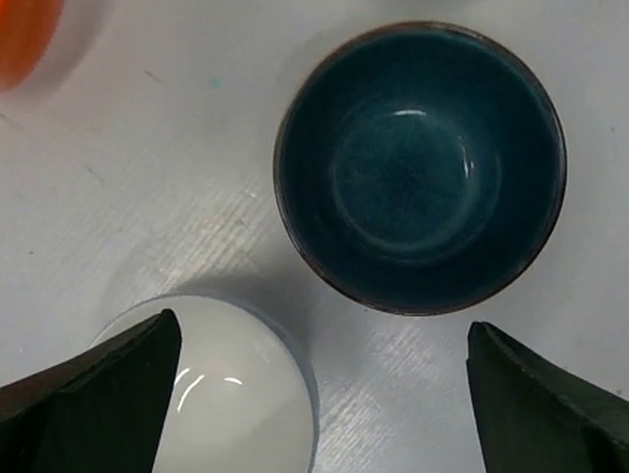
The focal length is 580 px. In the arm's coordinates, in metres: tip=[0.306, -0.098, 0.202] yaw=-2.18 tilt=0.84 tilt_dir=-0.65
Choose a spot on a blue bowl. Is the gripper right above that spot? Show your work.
Blue bowl: pixel (421, 152)
Going straight down, the gripper lands at: (321, 278)
Gap right in the picture ≈ 0.058 m
Gap up in the picture ≈ 0.073 m
Picture right, in the arm's axes = (cos(yaw), sin(yaw)) = (cos(-2.18), sin(-2.18)) = (-0.572, -0.820)
Picture up, in the arm's axes = (-sin(yaw), cos(yaw)) = (0.820, -0.572)
Move = gap right × picture right + gap up × picture up = 0.058 × (-0.572, -0.820) + 0.073 × (0.820, -0.572) = (0.027, -0.089) m
Goal = tip + move = (0.306, -0.098) + (0.027, -0.089) = (0.333, -0.187) m
Distance to move = √(0.027² + (-0.089)²) = 0.093 m
Lined up (within 0.02 m)? 0.093 ≥ 0.02, so no
